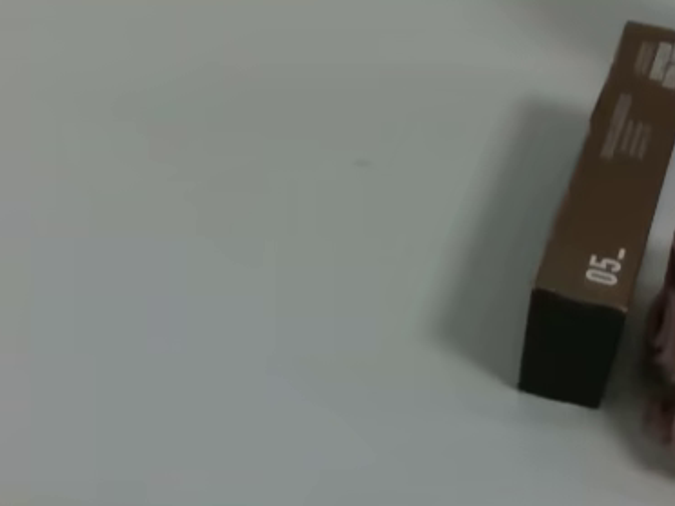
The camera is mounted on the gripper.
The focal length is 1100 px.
Query: From the camera's point of view, is the carton at <610, 207> more than 22 centimetres away?
Result: Yes
Query: Measure the straight-line distance from pixel <282, 394> to the carton at <610, 207>. Round it. Answer in a sentence.
Result: The distance is about 14 centimetres.
Query: What is the depth value of pixel <240, 294>? Round it. Tell me briefly.
Result: Around 46 centimetres.
